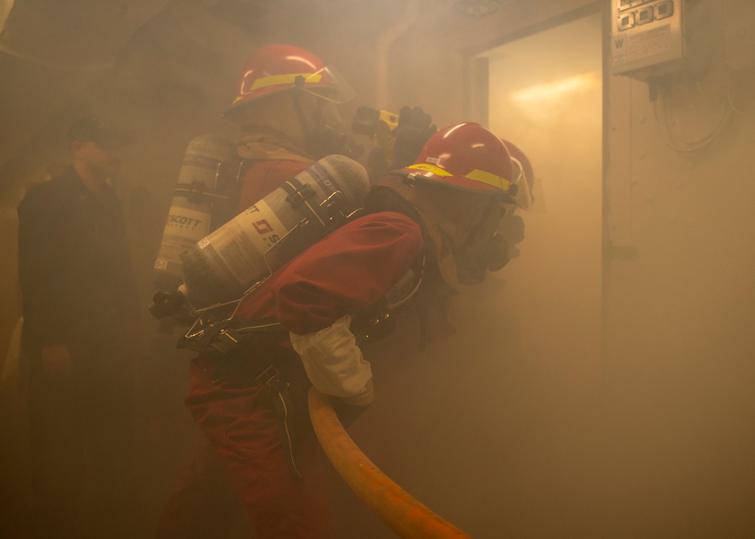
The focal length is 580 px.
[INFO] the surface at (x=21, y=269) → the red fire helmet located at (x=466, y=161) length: 1.3m.
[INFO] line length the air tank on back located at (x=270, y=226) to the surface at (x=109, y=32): 0.8m.
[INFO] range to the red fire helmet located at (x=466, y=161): 1.6m.
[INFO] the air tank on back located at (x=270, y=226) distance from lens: 1.5m.
